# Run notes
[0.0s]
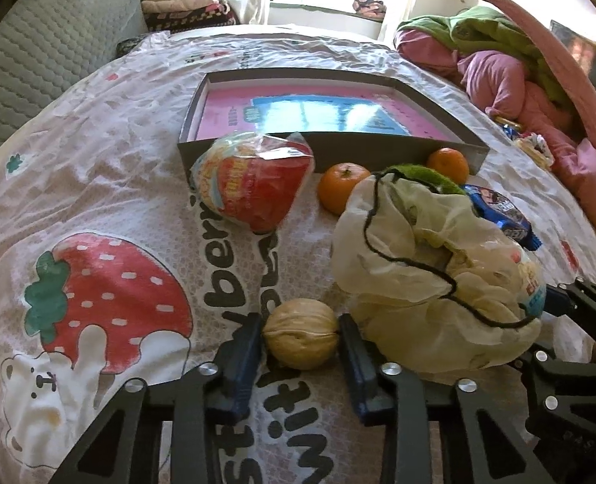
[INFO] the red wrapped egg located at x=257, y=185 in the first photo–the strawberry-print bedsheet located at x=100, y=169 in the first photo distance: 18 centimeters
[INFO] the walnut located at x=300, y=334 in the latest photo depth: 10 centimeters
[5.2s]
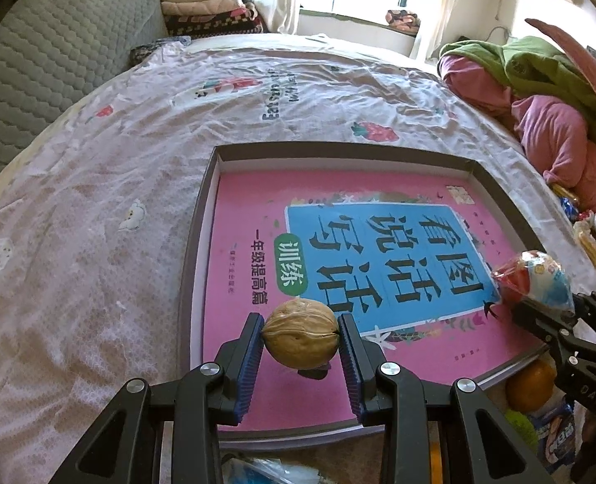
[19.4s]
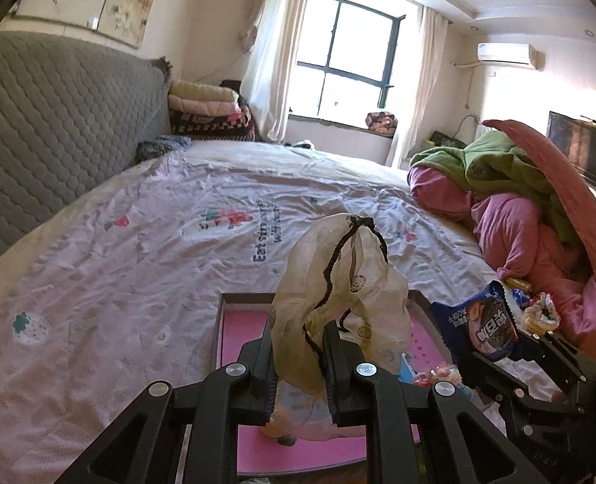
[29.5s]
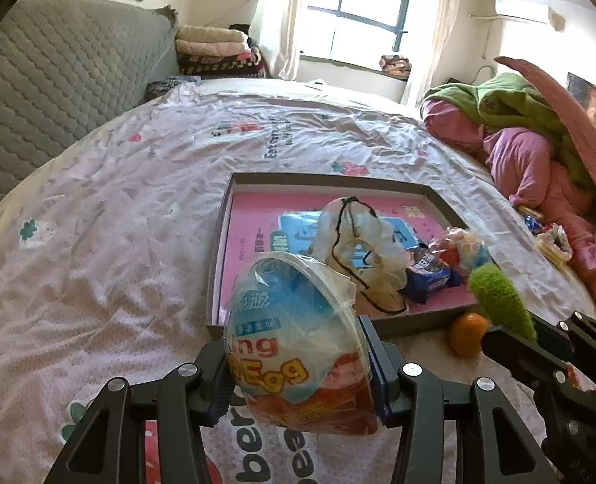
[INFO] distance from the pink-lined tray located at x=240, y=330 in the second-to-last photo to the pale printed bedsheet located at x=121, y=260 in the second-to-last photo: 25 centimeters
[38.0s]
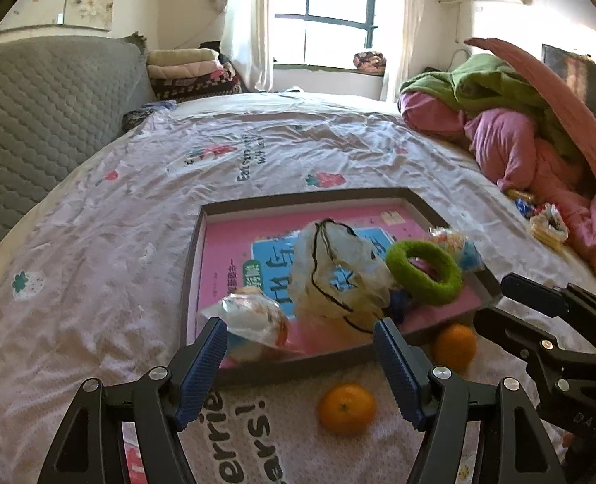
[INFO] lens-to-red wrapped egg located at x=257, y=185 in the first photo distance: 12 centimeters
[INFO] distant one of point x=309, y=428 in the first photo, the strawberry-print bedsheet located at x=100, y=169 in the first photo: the strawberry-print bedsheet located at x=100, y=169 in the first photo
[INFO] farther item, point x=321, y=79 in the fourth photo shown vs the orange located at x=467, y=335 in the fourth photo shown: point x=321, y=79 in the fourth photo shown
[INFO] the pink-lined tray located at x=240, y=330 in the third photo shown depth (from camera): 30 centimeters
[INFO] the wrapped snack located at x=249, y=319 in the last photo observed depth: 15 centimeters
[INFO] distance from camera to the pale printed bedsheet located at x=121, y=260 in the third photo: 36 centimeters
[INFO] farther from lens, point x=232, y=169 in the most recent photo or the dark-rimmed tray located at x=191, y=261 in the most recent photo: point x=232, y=169 in the most recent photo
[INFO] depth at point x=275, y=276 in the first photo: 13 centimeters
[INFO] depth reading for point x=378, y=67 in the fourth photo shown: 228 centimeters
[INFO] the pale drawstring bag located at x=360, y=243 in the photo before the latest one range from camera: 21 centimeters
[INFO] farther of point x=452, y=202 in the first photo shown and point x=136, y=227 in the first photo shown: point x=136, y=227 in the first photo shown
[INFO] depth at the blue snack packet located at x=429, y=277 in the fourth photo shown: 21 centimeters
